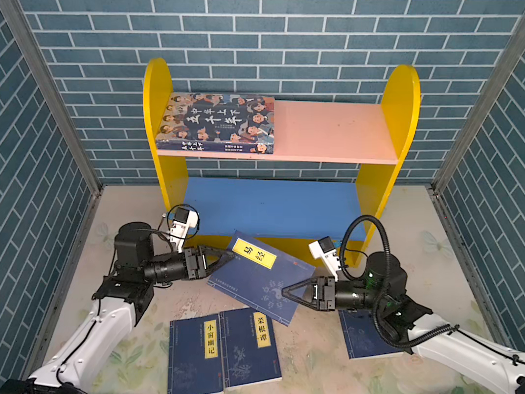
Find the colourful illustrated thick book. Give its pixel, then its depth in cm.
(187, 123), 75.7 cm
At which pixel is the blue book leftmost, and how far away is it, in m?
(195, 362), 0.852 m
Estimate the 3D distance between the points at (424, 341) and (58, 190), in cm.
101.9
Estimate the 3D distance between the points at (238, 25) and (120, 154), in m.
0.570
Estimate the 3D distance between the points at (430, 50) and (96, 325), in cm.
99.0
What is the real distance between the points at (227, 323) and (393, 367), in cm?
41.3
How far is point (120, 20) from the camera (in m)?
0.872
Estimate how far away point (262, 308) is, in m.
0.723
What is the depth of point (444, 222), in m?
1.185
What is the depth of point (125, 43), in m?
0.913
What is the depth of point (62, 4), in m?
0.849
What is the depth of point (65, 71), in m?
0.971
